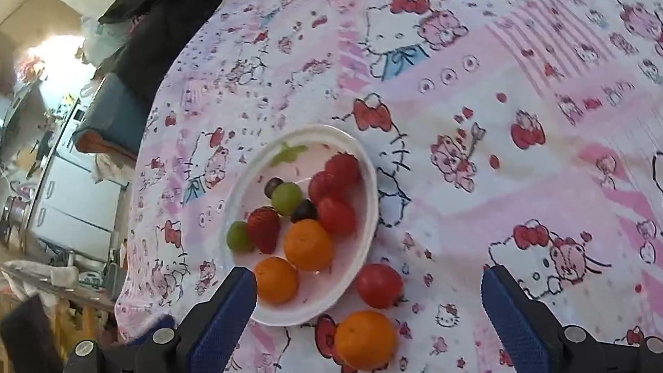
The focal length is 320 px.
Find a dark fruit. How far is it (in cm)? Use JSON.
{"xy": [305, 210], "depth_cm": 28.6}
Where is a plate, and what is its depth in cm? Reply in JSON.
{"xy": [303, 150], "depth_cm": 33.1}
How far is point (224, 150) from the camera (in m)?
0.399
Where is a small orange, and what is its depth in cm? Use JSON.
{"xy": [365, 335], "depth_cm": 19.5}
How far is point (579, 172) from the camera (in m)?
0.176
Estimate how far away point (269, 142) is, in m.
0.358
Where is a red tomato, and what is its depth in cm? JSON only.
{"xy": [380, 284], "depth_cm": 21.7}
